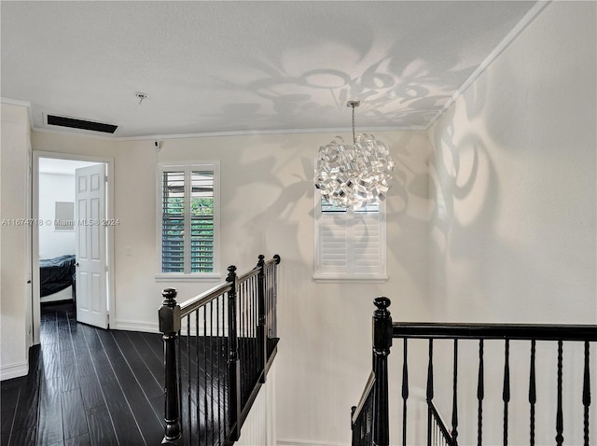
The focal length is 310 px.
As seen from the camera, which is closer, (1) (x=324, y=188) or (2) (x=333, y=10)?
(2) (x=333, y=10)

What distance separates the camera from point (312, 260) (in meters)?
4.09

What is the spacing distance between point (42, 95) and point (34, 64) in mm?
683

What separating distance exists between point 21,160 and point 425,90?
407 cm

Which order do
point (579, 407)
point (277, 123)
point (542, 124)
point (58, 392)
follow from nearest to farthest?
point (579, 407) < point (542, 124) < point (58, 392) < point (277, 123)

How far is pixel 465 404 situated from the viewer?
2703mm

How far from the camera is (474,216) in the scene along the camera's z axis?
104 inches

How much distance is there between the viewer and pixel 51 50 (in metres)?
2.23

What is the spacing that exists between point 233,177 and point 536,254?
3441 mm

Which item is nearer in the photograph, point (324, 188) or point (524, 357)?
point (524, 357)

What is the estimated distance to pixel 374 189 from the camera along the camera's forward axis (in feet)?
8.57

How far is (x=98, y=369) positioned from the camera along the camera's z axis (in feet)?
10.2

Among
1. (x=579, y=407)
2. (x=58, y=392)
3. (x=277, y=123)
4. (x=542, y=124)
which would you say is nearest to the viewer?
(x=579, y=407)

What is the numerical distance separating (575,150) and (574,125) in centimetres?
13

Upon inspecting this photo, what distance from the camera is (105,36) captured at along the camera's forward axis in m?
2.06

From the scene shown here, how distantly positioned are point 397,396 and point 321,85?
385cm

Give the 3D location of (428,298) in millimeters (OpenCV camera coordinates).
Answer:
(1673, 965, 3926)

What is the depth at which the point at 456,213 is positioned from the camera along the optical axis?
3.04 meters

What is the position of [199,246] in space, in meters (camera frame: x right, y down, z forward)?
(-1.39, 0.33, 4.27)

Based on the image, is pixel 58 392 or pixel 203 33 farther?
pixel 58 392

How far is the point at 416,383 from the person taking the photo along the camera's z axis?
3.93 metres

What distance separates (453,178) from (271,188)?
2210mm

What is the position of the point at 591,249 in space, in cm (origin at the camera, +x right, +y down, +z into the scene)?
(138, 12, 143)
